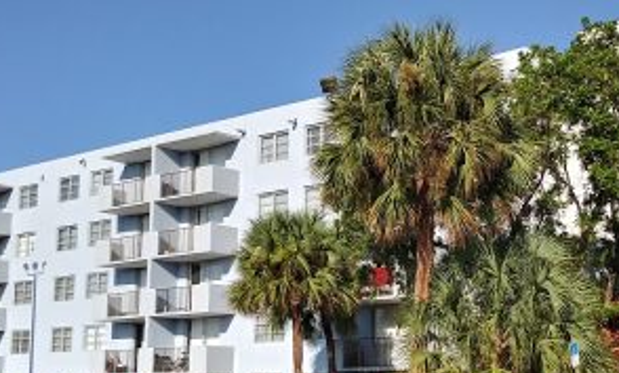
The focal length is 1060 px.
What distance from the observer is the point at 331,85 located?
24.9m

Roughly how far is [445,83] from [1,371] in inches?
1727

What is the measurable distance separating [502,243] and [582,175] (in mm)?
10743

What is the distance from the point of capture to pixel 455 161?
22.5 m

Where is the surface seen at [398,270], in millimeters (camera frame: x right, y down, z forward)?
(2961, 2782, 34954)

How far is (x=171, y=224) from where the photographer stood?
5107cm

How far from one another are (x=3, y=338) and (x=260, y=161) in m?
22.3

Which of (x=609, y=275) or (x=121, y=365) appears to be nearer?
(x=609, y=275)

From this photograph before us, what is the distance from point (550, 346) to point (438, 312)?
2556mm

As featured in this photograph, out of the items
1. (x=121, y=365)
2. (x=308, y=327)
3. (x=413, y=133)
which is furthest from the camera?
(x=121, y=365)

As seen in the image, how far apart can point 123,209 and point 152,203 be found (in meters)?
2.98

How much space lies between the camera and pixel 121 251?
2060 inches

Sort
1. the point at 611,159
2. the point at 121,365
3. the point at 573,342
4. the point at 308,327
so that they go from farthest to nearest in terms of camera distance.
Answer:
the point at 121,365 → the point at 308,327 → the point at 611,159 → the point at 573,342

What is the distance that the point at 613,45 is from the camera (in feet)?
98.9

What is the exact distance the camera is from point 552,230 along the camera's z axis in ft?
99.0

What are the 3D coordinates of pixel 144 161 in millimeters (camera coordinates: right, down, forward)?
(-8125, -1204, 53921)

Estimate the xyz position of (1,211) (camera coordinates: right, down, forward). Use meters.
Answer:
(-17.73, 1.54, 63.44)

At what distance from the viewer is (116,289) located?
53438 millimetres

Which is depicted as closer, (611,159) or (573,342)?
(573,342)

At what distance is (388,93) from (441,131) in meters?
1.44

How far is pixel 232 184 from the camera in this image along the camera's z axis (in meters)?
48.8

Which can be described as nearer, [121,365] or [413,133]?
[413,133]

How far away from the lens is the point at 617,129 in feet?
95.3
